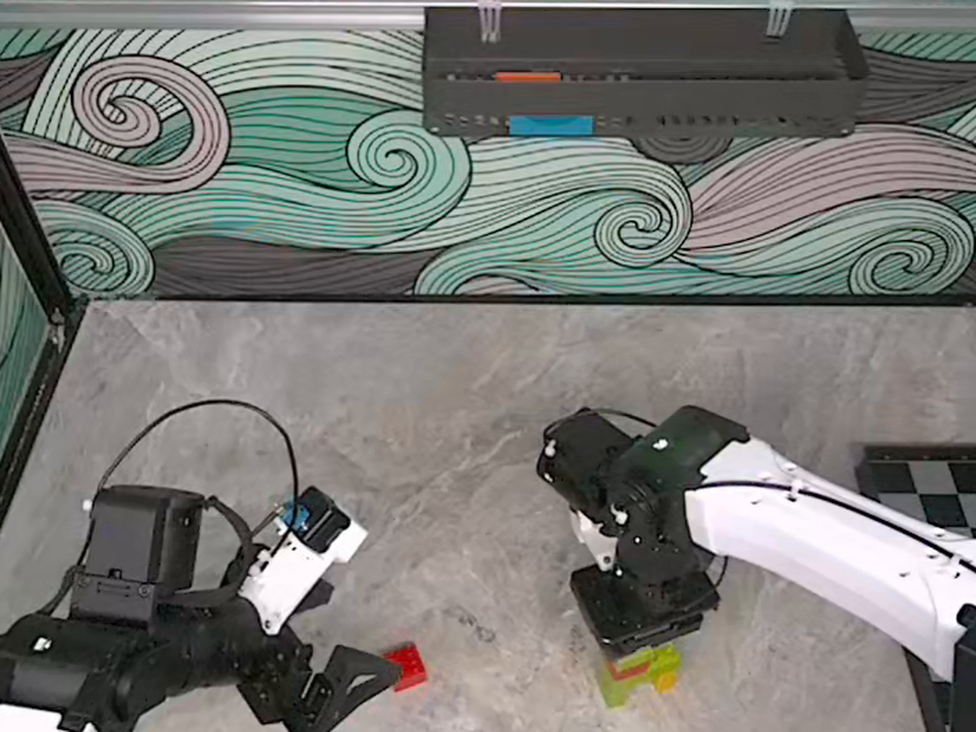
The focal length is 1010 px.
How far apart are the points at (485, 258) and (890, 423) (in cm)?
50.0
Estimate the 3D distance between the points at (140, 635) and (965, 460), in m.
0.836
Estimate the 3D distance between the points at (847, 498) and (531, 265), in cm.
71.6
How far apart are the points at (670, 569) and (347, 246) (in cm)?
67.4
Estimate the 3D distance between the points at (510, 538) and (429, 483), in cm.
10.9
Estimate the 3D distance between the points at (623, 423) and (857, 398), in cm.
53.1
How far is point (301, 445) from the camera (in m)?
1.104
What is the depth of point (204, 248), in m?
1.215
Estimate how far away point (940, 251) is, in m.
1.236
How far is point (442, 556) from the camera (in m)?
1.015
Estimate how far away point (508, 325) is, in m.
1.219
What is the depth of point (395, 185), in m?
1.158
